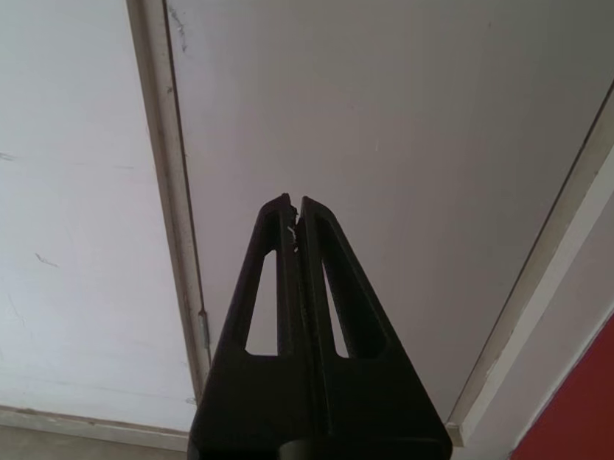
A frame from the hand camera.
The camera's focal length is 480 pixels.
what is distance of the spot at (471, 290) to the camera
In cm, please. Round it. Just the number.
79
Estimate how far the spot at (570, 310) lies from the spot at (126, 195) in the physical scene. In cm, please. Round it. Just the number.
67
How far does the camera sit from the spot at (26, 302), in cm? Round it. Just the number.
84
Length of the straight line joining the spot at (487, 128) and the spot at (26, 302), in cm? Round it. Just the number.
82
